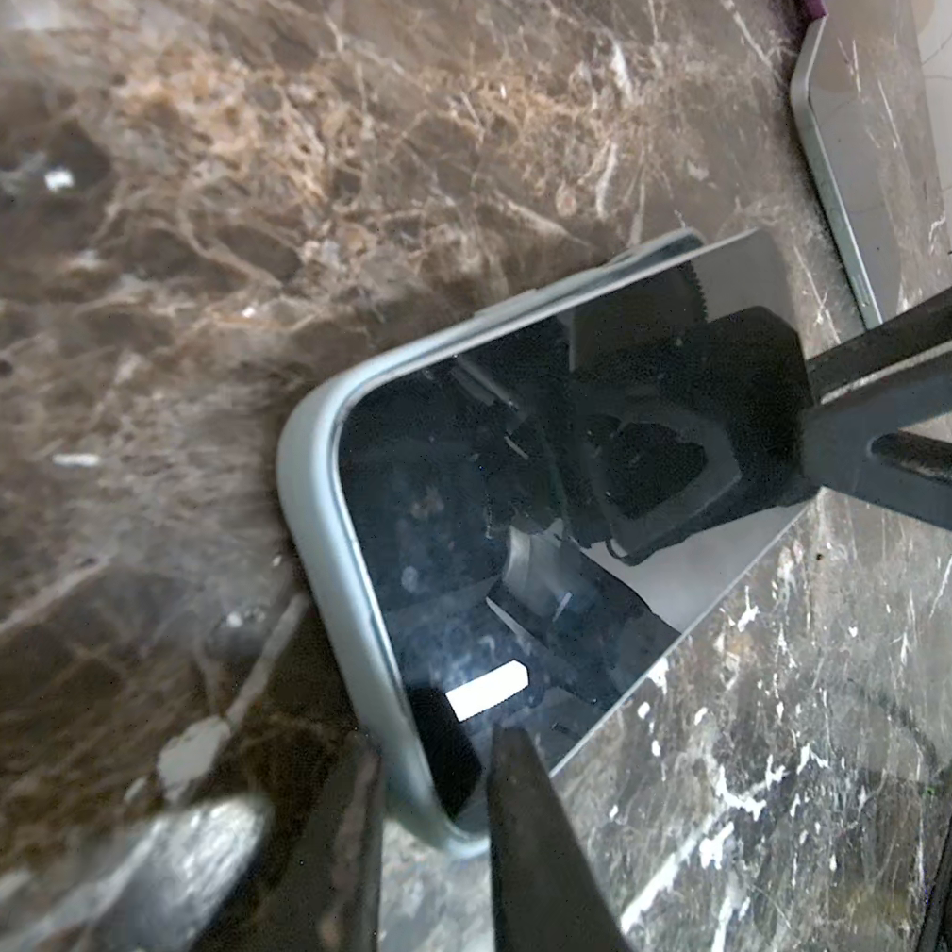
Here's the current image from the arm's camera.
Cam view up-or-down from the gripper axis for the pale grey phone case at 314,507:
Up
remaining gripper advance to the pale grey phone case at 314,507:
12 millimetres
the pale grey phone case at 314,507 horizontal side vs hand:
Left
